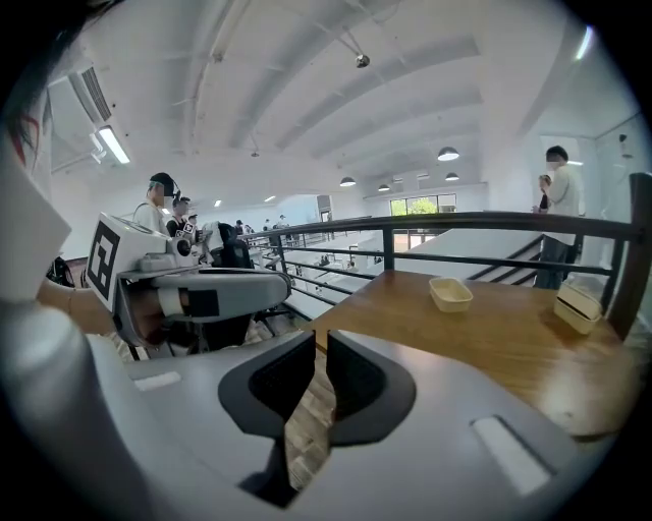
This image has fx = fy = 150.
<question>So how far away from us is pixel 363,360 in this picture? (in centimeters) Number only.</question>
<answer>7</answer>
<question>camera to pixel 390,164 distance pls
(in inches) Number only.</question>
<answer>189</answer>
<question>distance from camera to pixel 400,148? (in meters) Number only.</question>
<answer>3.81</answer>
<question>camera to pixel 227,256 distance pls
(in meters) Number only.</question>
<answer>1.03</answer>
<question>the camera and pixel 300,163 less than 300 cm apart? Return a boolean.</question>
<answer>false</answer>
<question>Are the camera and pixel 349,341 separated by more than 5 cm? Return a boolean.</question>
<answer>true</answer>
